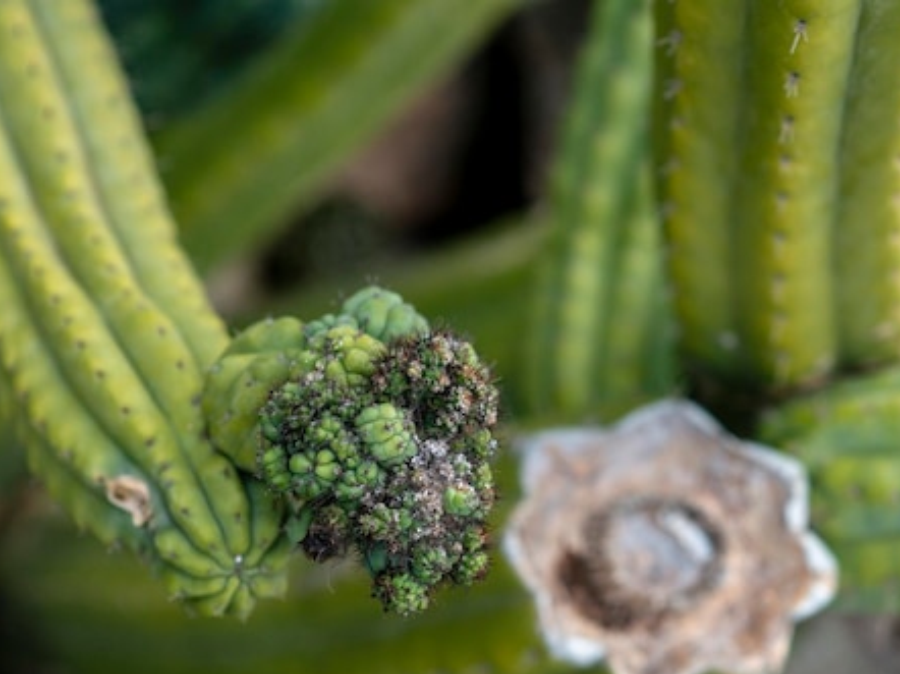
(1) What would you say the width of the hollow center of dried stem at pixel column 644, row 563 is?
Solution: 4.2 centimeters.
(2) I need to know which is nearer the camera, the cluster of cactus buds or the brown dead cactus segment at pixel column 668, row 548.
Solution: The cluster of cactus buds.
(3) Give your best guess for how wide the cluster of cactus buds is.
Solution: 6.8 centimeters.
